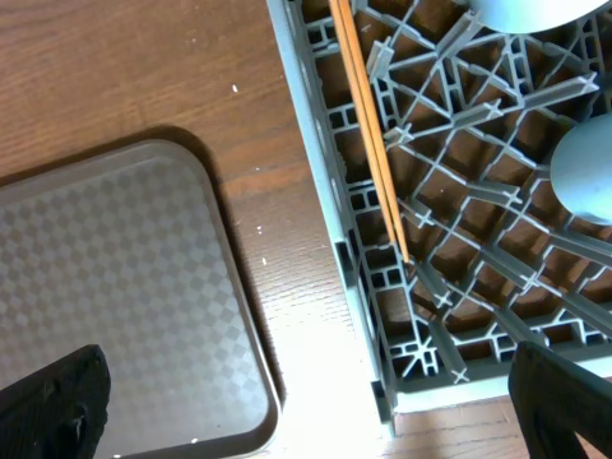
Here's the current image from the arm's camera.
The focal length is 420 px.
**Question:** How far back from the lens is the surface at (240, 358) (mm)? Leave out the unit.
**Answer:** 384

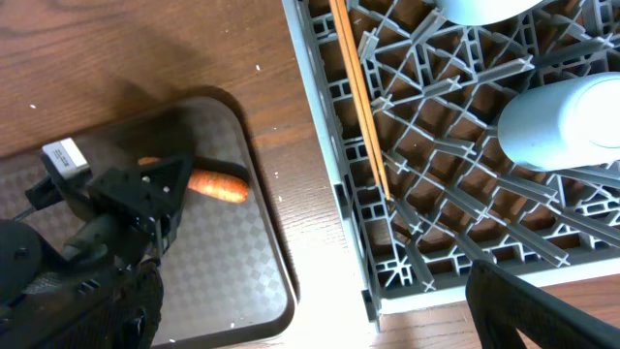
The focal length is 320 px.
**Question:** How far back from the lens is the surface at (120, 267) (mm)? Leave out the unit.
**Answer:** 252

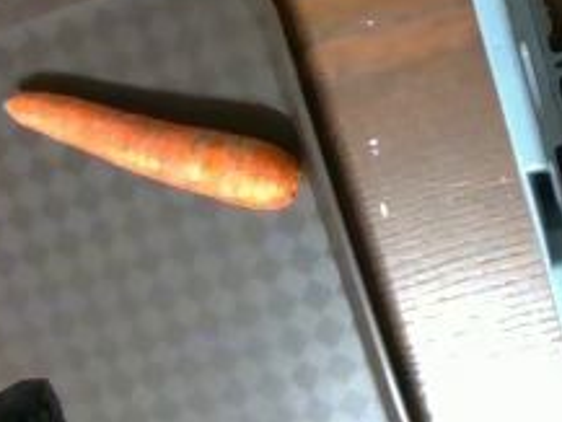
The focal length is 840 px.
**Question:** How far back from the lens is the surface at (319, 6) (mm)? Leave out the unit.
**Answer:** 357

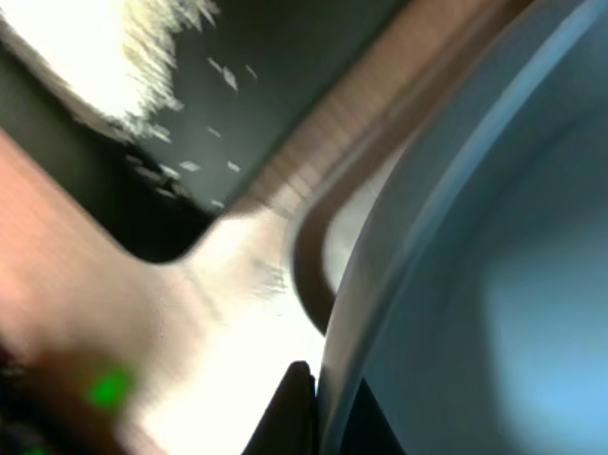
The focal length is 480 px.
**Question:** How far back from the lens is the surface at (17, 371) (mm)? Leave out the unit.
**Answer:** 296

